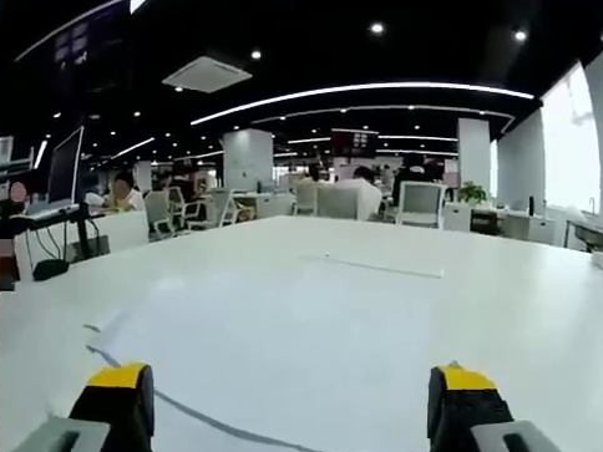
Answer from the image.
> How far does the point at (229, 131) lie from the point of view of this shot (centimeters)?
539.9 centimeters
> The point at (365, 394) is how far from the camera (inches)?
6.4 inches
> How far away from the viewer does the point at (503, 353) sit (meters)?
0.185 meters
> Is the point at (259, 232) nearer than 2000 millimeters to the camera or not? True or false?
true
